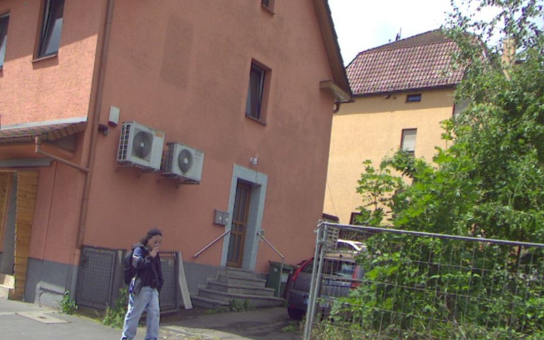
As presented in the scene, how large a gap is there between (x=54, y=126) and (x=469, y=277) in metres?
7.48

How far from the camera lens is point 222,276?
1339 cm

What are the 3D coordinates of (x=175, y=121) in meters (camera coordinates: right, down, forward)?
(-2.05, -1.00, 12.32)

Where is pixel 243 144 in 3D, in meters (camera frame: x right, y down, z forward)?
(-0.73, -0.59, 14.24)

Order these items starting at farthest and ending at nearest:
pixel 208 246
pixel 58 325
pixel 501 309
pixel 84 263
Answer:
pixel 208 246
pixel 84 263
pixel 58 325
pixel 501 309

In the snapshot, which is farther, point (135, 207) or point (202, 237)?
point (202, 237)

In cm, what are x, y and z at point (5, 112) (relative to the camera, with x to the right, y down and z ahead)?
(-583, -127, 1218)

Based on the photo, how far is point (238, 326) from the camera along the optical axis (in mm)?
10908

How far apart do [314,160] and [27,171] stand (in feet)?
27.7

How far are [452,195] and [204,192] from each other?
6.77 m

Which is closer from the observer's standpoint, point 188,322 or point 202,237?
point 188,322

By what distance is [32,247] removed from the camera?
10.7 m

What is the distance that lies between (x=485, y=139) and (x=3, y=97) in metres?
9.61

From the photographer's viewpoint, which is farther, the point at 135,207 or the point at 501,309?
the point at 135,207

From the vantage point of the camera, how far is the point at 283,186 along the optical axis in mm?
15618

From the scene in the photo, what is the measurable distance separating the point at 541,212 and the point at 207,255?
6.88 metres

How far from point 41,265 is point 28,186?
1513mm

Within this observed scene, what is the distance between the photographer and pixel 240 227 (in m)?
14.6

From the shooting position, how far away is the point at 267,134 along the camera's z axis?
15.1 m

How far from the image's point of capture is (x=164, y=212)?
11983 millimetres

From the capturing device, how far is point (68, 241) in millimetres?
10082

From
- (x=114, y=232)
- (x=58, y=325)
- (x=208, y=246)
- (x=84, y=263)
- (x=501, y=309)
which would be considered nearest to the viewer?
(x=501, y=309)

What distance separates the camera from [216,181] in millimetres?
13361
